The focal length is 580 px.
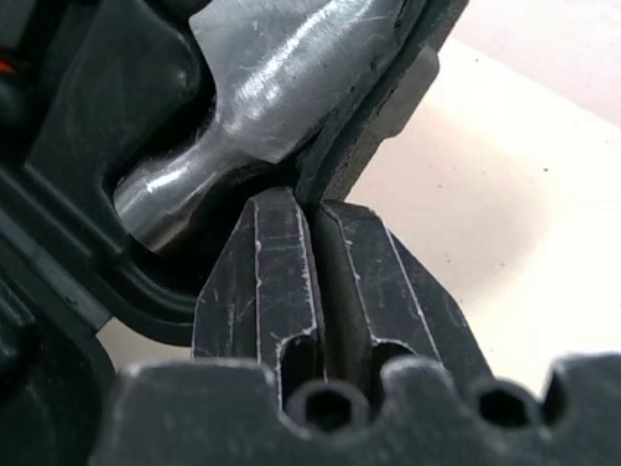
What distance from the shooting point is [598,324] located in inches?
7.37

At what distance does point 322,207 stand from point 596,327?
0.413 ft

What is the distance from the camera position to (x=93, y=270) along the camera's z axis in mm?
132

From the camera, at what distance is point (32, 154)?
14.1 centimetres

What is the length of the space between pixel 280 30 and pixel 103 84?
0.05 meters

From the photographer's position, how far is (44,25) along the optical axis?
136mm

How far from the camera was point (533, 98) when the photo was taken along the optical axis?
9.85 inches

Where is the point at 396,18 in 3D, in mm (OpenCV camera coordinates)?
(14, -34, 92)

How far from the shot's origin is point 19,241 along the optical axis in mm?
136

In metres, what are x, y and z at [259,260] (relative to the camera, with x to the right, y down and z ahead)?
(-0.007, 0.003, 0.077)

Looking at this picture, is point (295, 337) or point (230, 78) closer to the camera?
point (295, 337)

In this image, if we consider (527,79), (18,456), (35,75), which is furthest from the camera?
(527,79)

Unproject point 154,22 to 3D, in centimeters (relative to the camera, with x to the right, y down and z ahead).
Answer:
(-3.1, -4.3, 11.3)

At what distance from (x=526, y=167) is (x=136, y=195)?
6.06 inches

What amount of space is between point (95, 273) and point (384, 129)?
74 mm

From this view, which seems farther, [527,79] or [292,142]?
[527,79]

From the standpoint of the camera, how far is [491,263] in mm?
191

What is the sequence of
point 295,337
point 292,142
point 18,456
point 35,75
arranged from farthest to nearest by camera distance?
point 35,75
point 18,456
point 292,142
point 295,337

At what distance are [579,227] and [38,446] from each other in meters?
0.18

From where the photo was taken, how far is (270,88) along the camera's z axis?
103 mm

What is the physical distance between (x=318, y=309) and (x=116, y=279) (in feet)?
0.26

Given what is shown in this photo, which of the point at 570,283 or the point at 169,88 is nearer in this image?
the point at 169,88

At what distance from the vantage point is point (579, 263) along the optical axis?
199 mm
